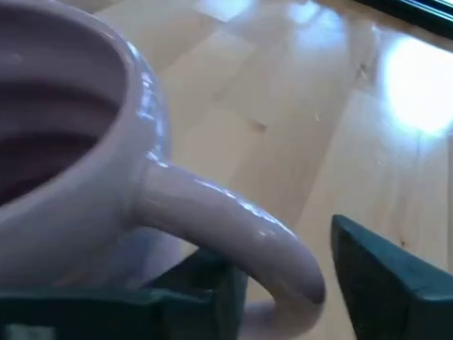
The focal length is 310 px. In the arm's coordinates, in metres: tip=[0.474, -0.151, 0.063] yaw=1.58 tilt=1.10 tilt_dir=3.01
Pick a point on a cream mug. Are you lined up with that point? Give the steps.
Cream mug: at (30, 60)
Where the gripper would land if lowered straight down: (250, 290)
Gap right in the picture ≈ -0.101 m
Gap up in the picture ≈ 0.045 m
Picture right, in the arm's axes = (cos(yaw), sin(yaw)) = (cos(1.58), sin(1.58)) = (-0.009, 1.000)
Picture up, in the arm's axes = (-sin(yaw), cos(yaw)) = (-1.000, -0.009)
Move = gap right × picture right + gap up × picture up = -0.101 × (-0.009, 1.000) + 0.045 × (-1.000, -0.009) = (-0.044, -0.101) m
Goal = tip + move = (0.474, -0.151) + (-0.044, -0.101) = (0.430, -0.252) m
Length of the move = √((-0.044)² + (-0.101)²) = 0.110 m
Lined up (within 0.02 m)? 0.110 ≥ 0.02, so no
